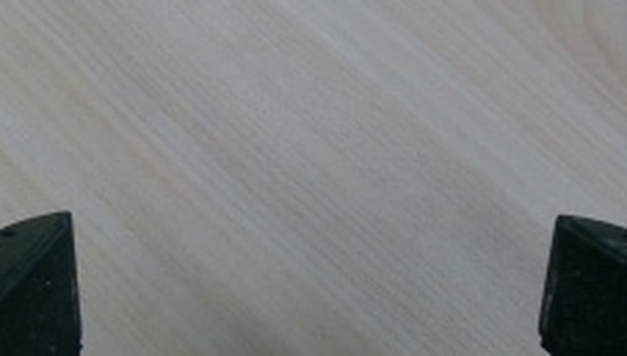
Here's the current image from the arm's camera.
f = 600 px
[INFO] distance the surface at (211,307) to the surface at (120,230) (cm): 2.9
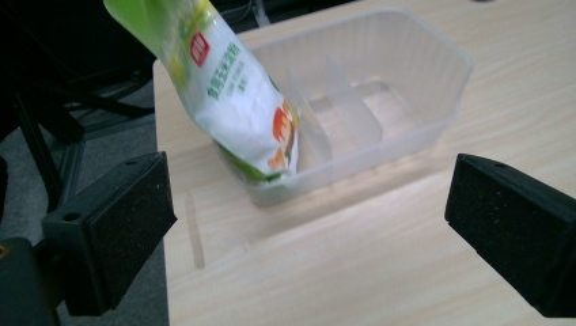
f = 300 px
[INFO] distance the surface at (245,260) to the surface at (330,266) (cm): 7.8
